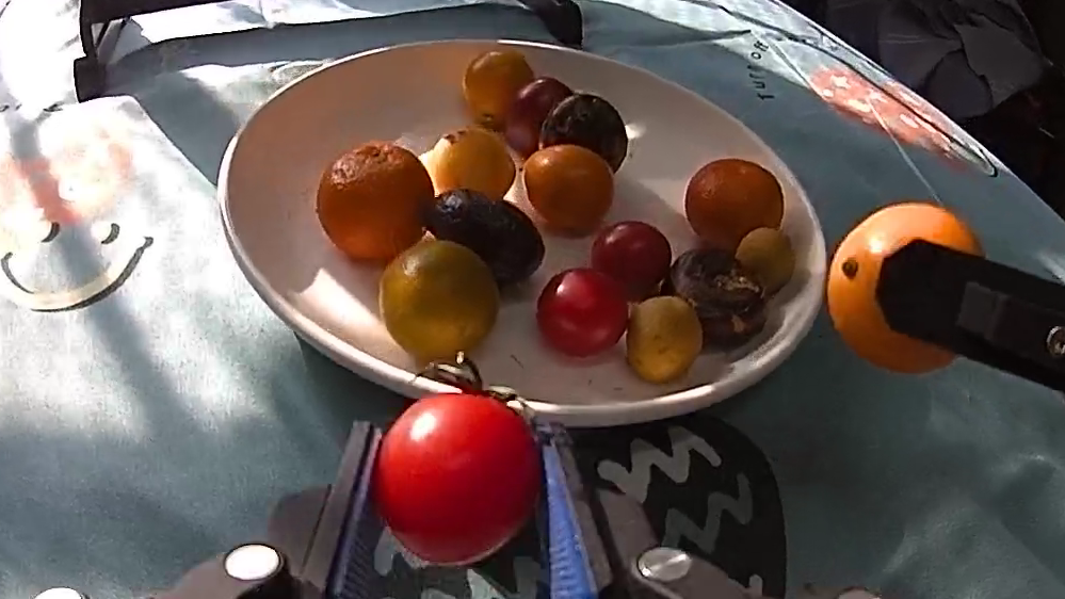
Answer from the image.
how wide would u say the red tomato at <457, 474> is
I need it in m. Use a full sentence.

The width across the red tomato at <457, 474> works out to 0.029 meters.

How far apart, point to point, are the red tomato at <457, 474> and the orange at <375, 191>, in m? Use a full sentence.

Going straight from the red tomato at <457, 474> to the orange at <375, 191> covers 0.153 meters.

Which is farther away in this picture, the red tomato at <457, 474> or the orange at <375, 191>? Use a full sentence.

In terms of distance to the camera, between the red tomato at <457, 474> and the orange at <375, 191> the larger belongs to the orange.

